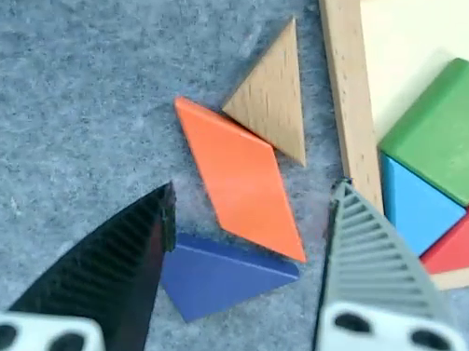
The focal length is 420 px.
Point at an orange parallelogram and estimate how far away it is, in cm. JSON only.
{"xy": [242, 180], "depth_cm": 13.9}
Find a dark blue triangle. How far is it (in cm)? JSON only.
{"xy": [219, 276], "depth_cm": 15.3}
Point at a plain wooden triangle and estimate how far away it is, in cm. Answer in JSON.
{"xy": [272, 96], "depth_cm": 12.8}
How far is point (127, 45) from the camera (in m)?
0.134
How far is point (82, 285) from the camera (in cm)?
8.8
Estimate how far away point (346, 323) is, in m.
0.075
